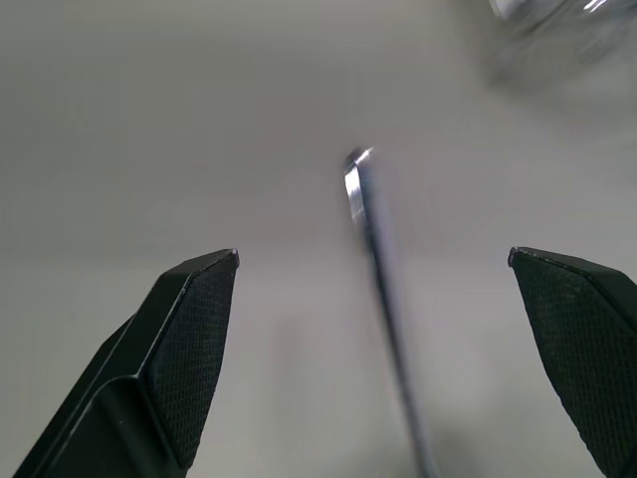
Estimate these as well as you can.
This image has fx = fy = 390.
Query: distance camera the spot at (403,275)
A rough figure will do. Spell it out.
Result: One hundred fifty-one millimetres
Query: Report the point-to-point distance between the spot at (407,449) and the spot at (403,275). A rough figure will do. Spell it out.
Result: Sixty-one millimetres
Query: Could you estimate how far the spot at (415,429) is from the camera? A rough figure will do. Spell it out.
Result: One hundred thirty-six millimetres
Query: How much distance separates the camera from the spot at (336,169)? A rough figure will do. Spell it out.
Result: One hundred fifty-eight millimetres
